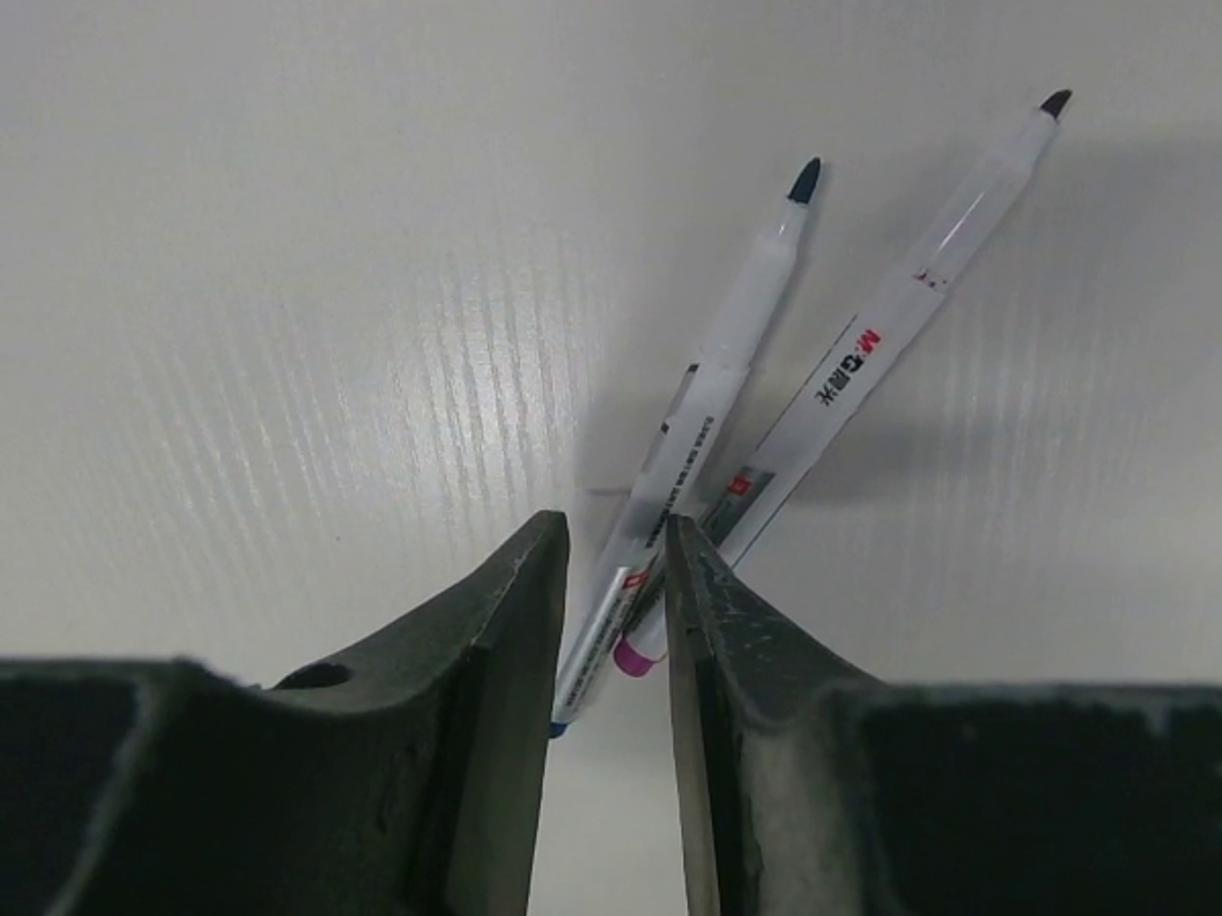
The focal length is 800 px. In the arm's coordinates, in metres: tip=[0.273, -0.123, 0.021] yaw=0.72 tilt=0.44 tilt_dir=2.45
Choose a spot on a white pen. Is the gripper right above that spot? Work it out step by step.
White pen: at (715, 380)
Going straight down, the gripper lands at: (656, 509)
Offset right in the image ≈ 0.010 m
Offset up in the image ≈ 0.027 m
Image right, in the arm's axes = (cos(yaw), sin(yaw)) = (cos(0.72), sin(0.72)) = (0.752, 0.659)
Image up, in the arm's axes = (-sin(yaw), cos(yaw)) = (-0.659, 0.752)
Move = offset right * image right + offset up * image up = 0.010 * (0.752, 0.659) + 0.027 * (-0.659, 0.752) = (-0.010, 0.027) m
Target = tip + move = (0.273, -0.123) + (-0.010, 0.027) = (0.263, -0.096) m
Distance to move = sqrt((-0.010)^2 + 0.027^2) = 0.029 m
Lined up (within 0.02 m)? 0.029 >= 0.02, so no
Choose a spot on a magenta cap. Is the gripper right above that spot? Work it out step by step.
Magenta cap: at (633, 662)
Going straight down, the gripper lands at: (656, 509)
Offset right in the image ≈ -0.005 m
Offset up in the image ≈ -0.037 m
Image right, in the arm's axes = (cos(yaw), sin(yaw)) = (cos(0.72), sin(0.72)) = (0.752, 0.659)
Image up, in the arm's axes = (-sin(yaw), cos(yaw)) = (-0.659, 0.752)
Move = offset right * image right + offset up * image up = -0.005 * (0.752, 0.659) + (-0.037) * (-0.659, 0.752) = (0.021, -0.031) m
Target = tip + move = (0.273, -0.123) + (0.021, -0.031) = (0.294, -0.154) m
Distance to move = sqrt(0.021^2 + (-0.031)^2) = 0.037 m
Lined up (within 0.02 m)? 0.037 >= 0.02, so no
